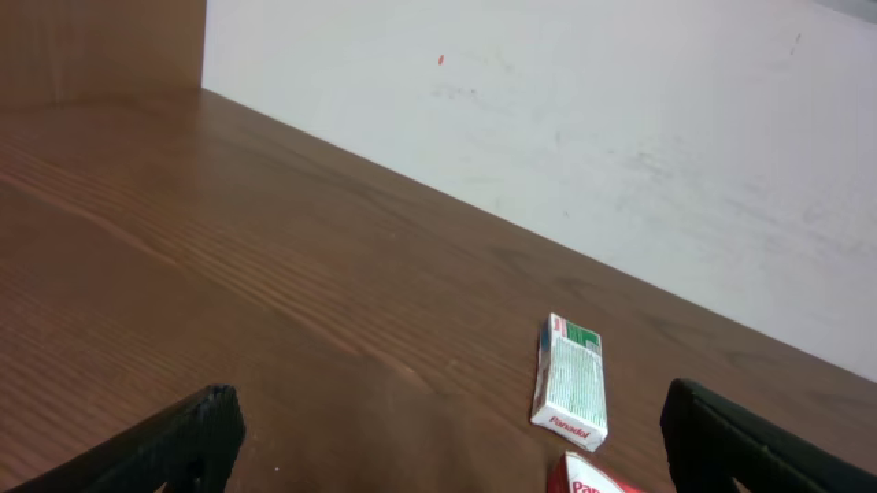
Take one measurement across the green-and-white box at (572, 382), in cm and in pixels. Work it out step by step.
Physical size ≈ 5.2 cm
Edge pixels: (538, 378), (603, 386)
Apparent size = √((603 - 538)² + (386 - 378)²) = 65 px
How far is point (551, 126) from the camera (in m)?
0.56
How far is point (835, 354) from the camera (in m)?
0.58
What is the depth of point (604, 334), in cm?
46.7
